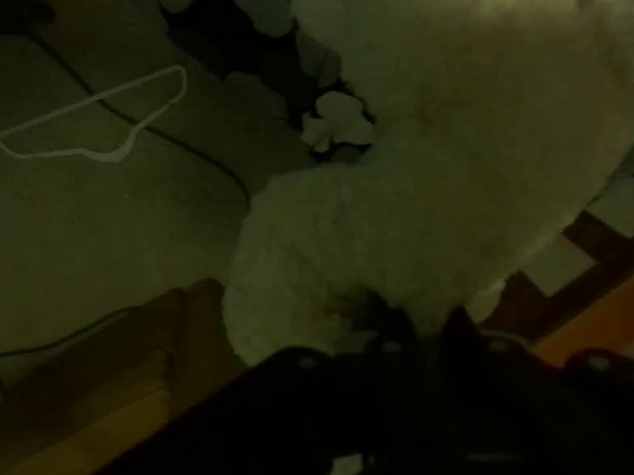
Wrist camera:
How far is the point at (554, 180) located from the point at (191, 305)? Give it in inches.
About 50.6 inches.
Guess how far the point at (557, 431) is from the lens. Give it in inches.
That's 3.7 inches.
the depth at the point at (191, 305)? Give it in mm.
I'd estimate 1370 millimeters.
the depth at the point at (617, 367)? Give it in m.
I'd estimate 0.119 meters.
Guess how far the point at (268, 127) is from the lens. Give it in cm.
The depth is 132.7 centimeters.
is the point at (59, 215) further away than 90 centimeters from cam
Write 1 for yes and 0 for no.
1
